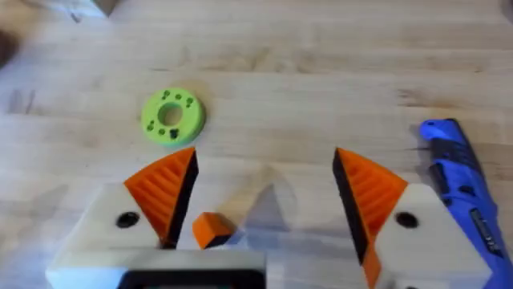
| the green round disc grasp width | 8.6 centimeters |
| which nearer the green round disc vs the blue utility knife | the blue utility knife |
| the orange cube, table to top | 5.3 centimeters |
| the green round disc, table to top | 2.2 centimeters |
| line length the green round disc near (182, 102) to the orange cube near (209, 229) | 18.7 centimeters |
